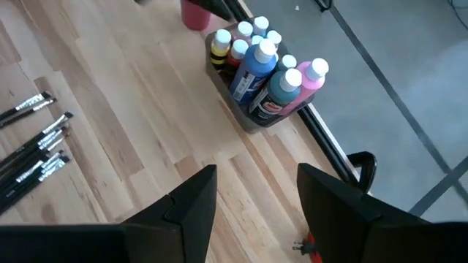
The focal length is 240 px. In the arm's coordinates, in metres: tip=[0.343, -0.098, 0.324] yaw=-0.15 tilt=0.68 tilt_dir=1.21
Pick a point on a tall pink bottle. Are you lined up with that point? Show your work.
Tall pink bottle: at (314, 69)
Going straight down, the gripper lands at: (212, 198)
Offset right in the picture ≈ 0.132 m
Offset up in the picture ≈ 0.178 m
Picture right, in the arm's axes = (cos(yaw), sin(yaw)) = (cos(-0.15), sin(-0.15)) = (0.989, -0.149)
Picture up, in the arm's axes = (-sin(yaw), cos(yaw)) = (0.149, 0.989)
Move = offset right × picture right + offset up × picture up = 0.132 × (0.989, -0.149) + 0.178 × (0.149, 0.989) = (0.157, 0.156) m
Target = tip + move = (0.343, -0.098) + (0.157, 0.156) = (0.500, 0.058) m
Distance to move = √(0.157² + 0.156²) = 0.221 m
Lined up (within 0.02 m)? 0.221 ≥ 0.02, so no
